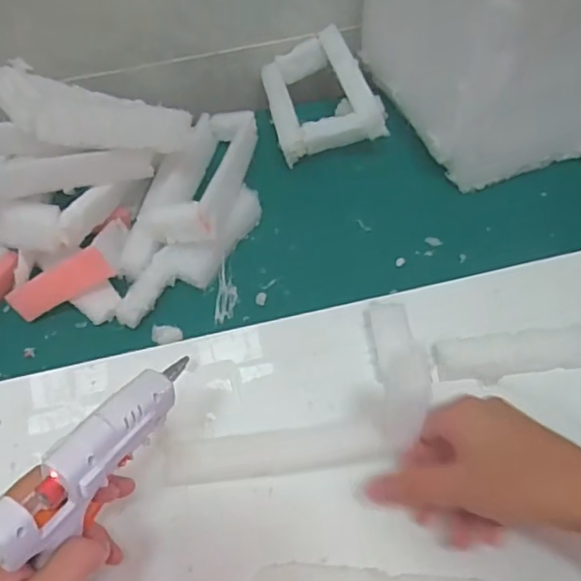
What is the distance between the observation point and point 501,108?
0.493 metres

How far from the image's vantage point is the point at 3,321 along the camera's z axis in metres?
0.486

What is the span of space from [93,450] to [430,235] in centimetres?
36.5

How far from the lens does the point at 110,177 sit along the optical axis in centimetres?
49.4

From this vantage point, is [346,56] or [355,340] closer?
[355,340]

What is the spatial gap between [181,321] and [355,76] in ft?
0.978

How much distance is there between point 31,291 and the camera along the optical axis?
468 mm

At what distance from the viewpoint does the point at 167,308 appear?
19.31 inches

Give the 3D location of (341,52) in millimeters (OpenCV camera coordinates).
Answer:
(51, -240, 608)

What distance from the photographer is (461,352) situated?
44.4cm

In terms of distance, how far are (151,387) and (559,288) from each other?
0.350m

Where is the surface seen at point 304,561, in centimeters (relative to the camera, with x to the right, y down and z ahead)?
(0.9, 17.2, 36.8)

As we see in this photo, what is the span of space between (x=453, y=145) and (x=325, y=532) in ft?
1.159

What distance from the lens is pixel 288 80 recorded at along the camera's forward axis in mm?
646

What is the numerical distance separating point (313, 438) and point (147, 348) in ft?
0.494

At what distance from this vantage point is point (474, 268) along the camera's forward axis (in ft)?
1.706

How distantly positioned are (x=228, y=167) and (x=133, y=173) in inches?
3.28

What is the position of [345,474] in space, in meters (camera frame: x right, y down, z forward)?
(0.038, 0.127, 0.404)

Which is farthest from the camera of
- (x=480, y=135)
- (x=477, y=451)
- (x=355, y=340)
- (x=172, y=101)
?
(x=172, y=101)

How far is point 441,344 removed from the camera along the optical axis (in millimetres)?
449

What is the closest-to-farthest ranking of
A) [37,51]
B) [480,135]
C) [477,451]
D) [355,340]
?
[477,451] < [355,340] < [480,135] < [37,51]

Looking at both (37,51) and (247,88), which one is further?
(247,88)

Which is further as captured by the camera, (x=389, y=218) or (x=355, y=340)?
(x=389, y=218)
